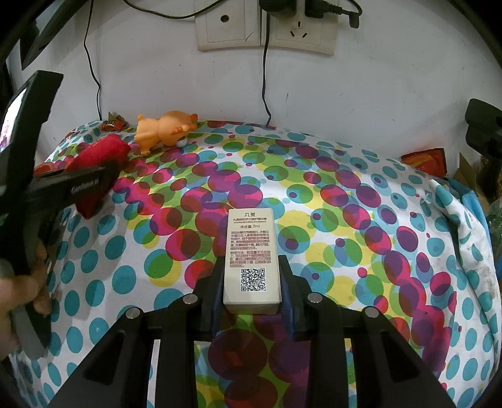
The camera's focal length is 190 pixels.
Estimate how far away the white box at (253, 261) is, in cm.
10.4
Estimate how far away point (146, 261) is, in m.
0.131
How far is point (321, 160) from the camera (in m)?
0.203
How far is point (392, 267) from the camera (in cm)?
12.0
